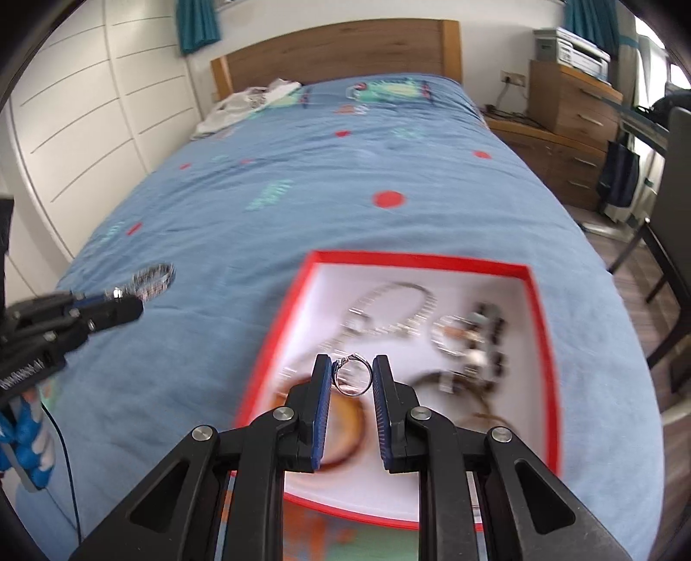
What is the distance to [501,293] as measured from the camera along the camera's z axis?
0.223m

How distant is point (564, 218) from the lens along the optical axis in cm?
32.0

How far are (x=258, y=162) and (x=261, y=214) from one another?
0.831ft

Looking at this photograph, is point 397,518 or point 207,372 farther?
point 207,372

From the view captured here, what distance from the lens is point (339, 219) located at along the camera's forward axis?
1.113ft

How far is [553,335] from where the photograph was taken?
18.9 centimetres

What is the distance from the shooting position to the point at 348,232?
31.5cm

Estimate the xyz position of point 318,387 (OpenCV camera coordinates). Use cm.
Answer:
(-1.2, 3.3, 9.1)

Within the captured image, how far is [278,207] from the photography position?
1.251 ft

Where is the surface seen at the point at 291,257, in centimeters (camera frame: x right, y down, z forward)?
(-6.9, -4.2, 29.8)

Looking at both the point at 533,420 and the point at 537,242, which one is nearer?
the point at 533,420

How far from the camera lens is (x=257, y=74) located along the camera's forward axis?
3.924ft

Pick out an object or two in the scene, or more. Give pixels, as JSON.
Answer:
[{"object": "small silver ring", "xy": [353, 379]}, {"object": "dark bead string", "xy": [495, 341]}, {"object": "silver bracelet", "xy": [391, 308]}]

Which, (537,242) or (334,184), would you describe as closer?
(537,242)

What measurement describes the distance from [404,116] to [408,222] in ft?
2.086

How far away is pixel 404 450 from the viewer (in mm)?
67

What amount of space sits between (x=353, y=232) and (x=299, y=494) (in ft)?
0.902

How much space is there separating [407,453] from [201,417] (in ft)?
0.634
